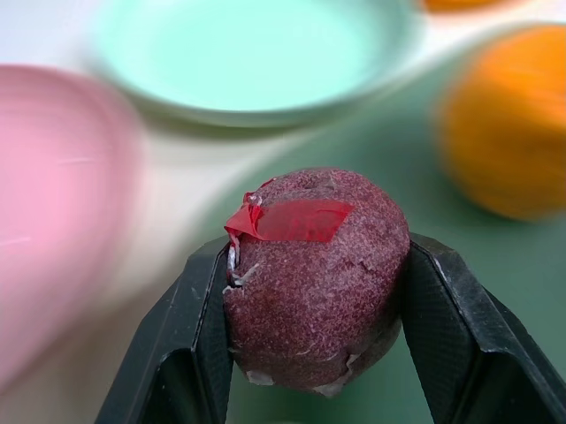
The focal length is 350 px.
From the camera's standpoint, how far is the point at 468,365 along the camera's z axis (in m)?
0.06

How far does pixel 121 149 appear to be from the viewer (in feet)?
0.56

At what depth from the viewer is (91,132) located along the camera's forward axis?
0.18 metres

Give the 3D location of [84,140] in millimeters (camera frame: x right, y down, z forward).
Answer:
(-103, -38, 179)

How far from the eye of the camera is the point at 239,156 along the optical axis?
0.18 meters

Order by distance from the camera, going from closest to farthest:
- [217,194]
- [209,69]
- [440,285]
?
[440,285] → [217,194] → [209,69]

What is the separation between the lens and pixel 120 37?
0.23 m

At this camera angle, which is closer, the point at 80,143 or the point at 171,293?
the point at 171,293

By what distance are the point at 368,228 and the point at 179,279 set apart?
45 millimetres

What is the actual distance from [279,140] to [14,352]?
0.14 m

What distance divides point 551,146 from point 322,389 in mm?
102

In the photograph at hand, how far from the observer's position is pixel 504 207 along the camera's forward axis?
0.13 meters

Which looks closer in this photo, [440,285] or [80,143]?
[440,285]

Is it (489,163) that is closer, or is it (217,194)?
(489,163)

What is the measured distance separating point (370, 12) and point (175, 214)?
0.656 ft

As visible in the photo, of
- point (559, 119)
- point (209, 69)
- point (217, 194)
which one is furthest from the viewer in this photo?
point (209, 69)

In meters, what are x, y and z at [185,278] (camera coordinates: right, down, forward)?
(-0.021, 0.014, 0.076)

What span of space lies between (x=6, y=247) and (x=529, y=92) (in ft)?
0.69

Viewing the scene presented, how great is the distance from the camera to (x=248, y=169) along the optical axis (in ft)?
0.57

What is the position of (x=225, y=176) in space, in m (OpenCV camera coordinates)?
(-0.029, -0.018, 0.173)

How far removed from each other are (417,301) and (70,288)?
12.0 centimetres

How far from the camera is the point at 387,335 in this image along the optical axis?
8.9 cm

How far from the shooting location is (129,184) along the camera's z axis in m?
0.16
